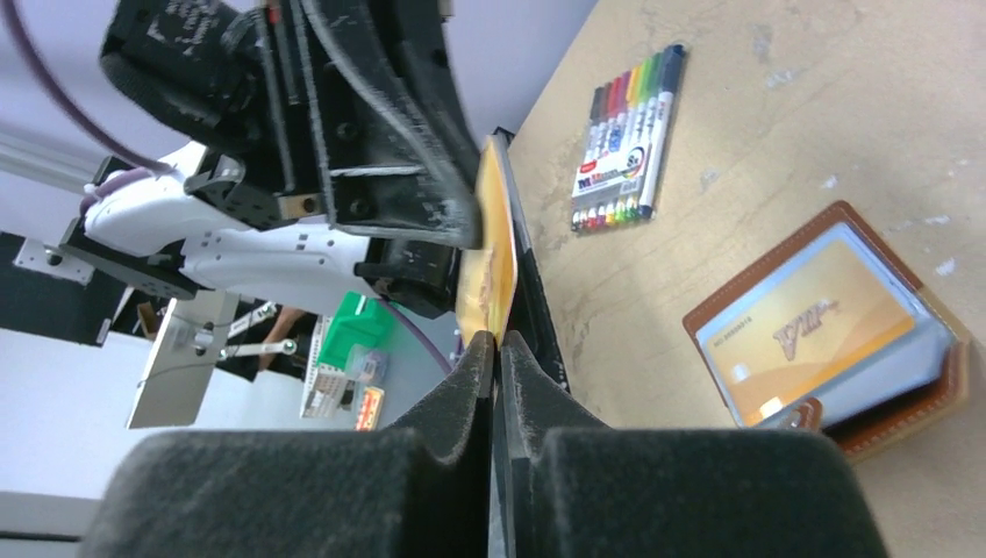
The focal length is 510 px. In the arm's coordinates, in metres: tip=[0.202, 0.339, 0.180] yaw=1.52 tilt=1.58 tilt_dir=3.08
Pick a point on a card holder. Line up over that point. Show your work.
Card holder: pixel (864, 430)
Spot straight below the gripper: (836, 447)
Error right in the image ≈ 0.016 m
Error up in the image ≈ 0.001 m
Image right, in the arm's axes = (cos(yaw), sin(yaw)) = (cos(1.52), sin(1.52)) = (0.051, 0.999)
Image up, in the arm's axes = (-sin(yaw), cos(yaw)) = (-0.999, 0.051)
Move = error right · image right + error up · image up = 0.016 · (0.051, 0.999) + 0.001 · (-0.999, 0.051) = (0.000, 0.016) m
New position = tip + move = (0.202, 0.339) + (0.000, 0.016) = (0.202, 0.355) m
Distance to move = √(0.000² + 0.016²) = 0.016 m
Already lined up (within 0.02 m)? 0.016 < 0.02, so yes
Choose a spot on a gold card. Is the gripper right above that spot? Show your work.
Gold card: pixel (823, 319)
Spot straight below the gripper: (836, 447)
Error right in the image ≈ 0.024 m, after correcting for the viewing angle (in raw pixels, the point is left of the landing spot)
Error up in the image ≈ 0.049 m
Image right, in the arm's axes = (cos(yaw), sin(yaw)) = (cos(1.52), sin(1.52)) = (0.051, 0.999)
Image up, in the arm's axes = (-sin(yaw), cos(yaw)) = (-0.999, 0.051)
Move = error right · image right + error up · image up = 0.024 · (0.051, 0.999) + 0.049 · (-0.999, 0.051) = (-0.048, 0.026) m
New position = tip + move = (0.202, 0.339) + (-0.048, 0.026) = (0.154, 0.365) m
Distance to move = √((-0.048)² + 0.026²) = 0.055 m
Lined up (within 0.02 m)? 0.055 ≥ 0.02, so no
